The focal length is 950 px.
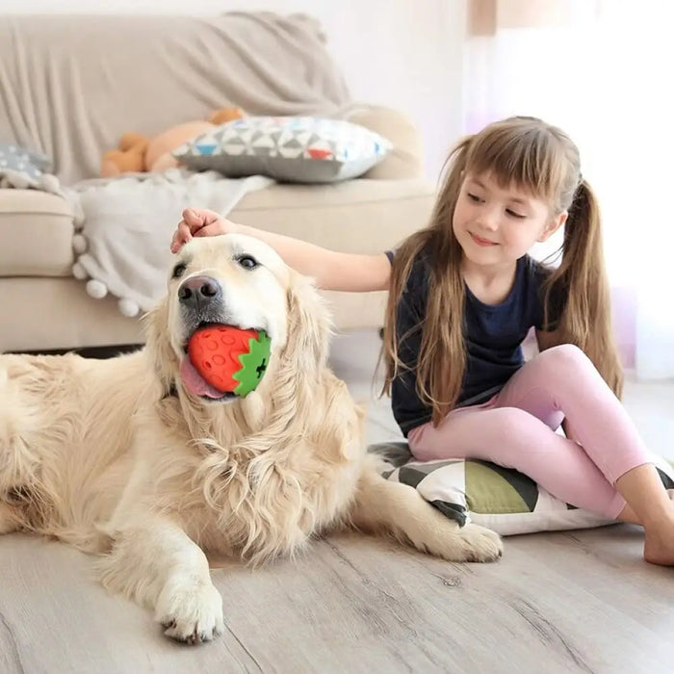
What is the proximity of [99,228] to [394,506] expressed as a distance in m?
1.41

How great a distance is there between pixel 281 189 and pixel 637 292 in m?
1.37

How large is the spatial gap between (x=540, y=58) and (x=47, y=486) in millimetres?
2823

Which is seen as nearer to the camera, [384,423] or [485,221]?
[485,221]

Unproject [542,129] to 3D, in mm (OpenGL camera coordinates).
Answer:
(411, 415, -1900)

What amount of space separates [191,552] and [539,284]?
38.9 inches

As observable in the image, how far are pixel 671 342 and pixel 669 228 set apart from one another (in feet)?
1.30

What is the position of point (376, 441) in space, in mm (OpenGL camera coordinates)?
(101, -264, -2398)

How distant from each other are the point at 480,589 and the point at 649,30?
97.6 inches

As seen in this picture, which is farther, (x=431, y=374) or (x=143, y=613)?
(x=431, y=374)

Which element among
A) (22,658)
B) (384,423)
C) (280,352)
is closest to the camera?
(22,658)

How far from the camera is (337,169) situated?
9.48 ft

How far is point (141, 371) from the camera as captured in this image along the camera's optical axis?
195 centimetres

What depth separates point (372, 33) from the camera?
173 inches

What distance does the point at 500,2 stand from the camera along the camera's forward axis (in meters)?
3.90

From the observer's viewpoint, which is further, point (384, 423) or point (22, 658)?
point (384, 423)

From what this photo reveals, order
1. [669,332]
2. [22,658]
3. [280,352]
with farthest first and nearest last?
[669,332], [280,352], [22,658]

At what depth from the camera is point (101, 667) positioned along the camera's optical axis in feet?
4.23

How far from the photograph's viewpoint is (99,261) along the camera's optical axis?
8.84 ft

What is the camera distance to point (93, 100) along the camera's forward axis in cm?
370

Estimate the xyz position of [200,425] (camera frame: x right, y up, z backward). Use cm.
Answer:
(-24, -15, -164)

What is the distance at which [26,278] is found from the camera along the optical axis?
2.73 meters

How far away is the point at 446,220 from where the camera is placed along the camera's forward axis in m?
2.05
